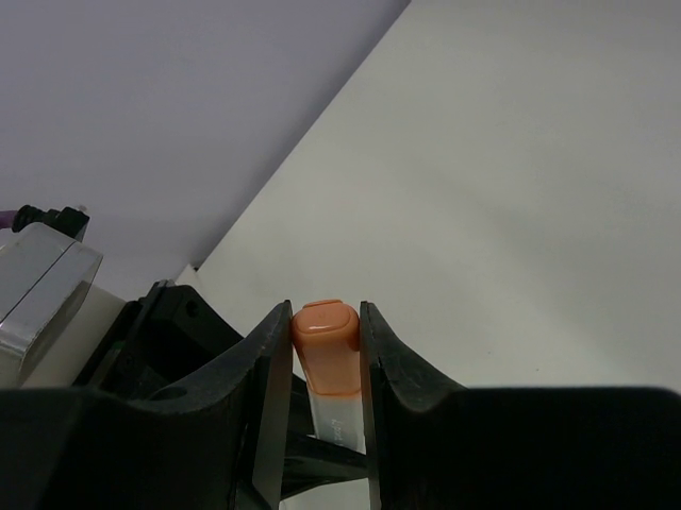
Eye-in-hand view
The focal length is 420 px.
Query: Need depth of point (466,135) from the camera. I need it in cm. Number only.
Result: 43.1
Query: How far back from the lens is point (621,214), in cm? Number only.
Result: 31.1
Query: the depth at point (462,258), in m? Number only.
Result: 0.380
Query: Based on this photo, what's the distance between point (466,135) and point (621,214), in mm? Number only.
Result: 172
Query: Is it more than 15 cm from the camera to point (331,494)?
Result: Yes
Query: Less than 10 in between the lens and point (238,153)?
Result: No
